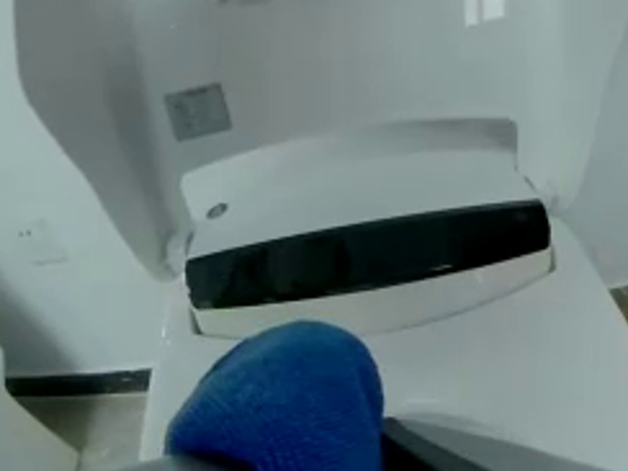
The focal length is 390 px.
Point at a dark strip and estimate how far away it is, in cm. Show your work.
Location: (371, 256)
Opposite edges: (190, 285), (545, 226)
Size in the image = √((545 - 190)² + (285 - 226)²) = 360 px
Actual size ≈ 29.7 cm
Depth = focal length × actual size / size in the image = 390 × 29.7 / 360 = 32.2 cm
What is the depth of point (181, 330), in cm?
30.4
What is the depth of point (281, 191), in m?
0.352
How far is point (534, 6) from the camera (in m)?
0.282
